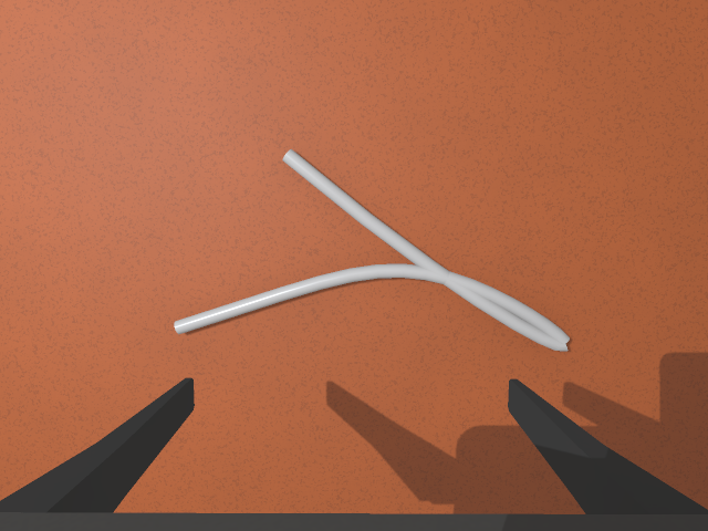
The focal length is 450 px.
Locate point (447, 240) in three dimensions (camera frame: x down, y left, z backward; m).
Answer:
(-0.012, -0.045, -0.217)

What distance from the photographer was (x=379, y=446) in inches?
8.96

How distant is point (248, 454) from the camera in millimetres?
229

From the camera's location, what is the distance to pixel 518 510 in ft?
0.76

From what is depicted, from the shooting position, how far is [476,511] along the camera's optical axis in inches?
9.08

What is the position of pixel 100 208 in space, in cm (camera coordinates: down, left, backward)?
(-2.8, 12.3, -21.7)

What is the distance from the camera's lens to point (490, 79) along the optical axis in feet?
0.69

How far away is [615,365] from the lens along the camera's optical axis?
0.727ft

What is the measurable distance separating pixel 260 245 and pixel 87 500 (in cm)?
14.1

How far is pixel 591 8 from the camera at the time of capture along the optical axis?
0.20m

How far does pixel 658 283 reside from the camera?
0.22 metres

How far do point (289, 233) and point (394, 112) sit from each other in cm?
7.6

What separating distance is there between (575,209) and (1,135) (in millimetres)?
277

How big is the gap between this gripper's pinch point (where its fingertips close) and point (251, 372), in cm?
9.2

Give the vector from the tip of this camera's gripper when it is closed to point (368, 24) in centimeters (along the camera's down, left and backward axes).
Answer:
(-15.4, -0.8, -5.8)

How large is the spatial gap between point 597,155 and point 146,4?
8.74 inches

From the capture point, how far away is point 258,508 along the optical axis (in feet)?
0.76

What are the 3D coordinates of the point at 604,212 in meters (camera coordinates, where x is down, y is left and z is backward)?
(-0.025, -0.120, -0.214)

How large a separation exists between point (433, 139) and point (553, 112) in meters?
0.06

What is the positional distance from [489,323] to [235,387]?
131 mm
